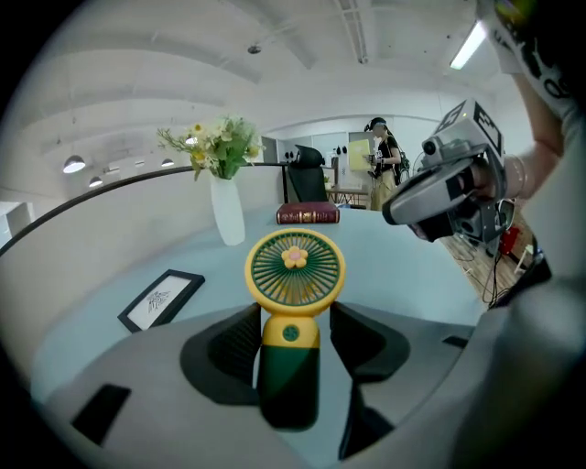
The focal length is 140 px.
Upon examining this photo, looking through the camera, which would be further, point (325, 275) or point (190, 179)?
point (190, 179)

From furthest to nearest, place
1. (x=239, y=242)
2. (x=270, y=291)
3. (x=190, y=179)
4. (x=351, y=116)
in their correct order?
(x=351, y=116), (x=190, y=179), (x=239, y=242), (x=270, y=291)

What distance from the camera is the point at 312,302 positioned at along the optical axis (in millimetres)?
79

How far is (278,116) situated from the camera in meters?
2.722

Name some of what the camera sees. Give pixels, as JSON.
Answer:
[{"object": "dark green handle", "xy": [288, 386]}]

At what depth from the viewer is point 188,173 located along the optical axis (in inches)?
16.24

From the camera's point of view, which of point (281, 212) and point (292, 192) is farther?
point (292, 192)

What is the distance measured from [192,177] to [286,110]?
348.8 centimetres

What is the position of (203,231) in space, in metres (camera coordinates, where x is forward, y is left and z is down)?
(0.485, 0.351, -0.018)

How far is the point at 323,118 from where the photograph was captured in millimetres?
2399

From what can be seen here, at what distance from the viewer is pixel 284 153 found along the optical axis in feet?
15.485

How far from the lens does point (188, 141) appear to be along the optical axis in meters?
0.203

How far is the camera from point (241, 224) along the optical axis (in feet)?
1.213

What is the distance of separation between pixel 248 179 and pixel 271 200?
236 millimetres

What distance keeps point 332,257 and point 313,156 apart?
1.135 meters

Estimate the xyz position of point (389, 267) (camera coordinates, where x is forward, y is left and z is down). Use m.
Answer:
(0.239, -0.191, 0.062)

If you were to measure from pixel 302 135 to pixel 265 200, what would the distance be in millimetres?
4673

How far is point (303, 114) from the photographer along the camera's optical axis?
8.227ft
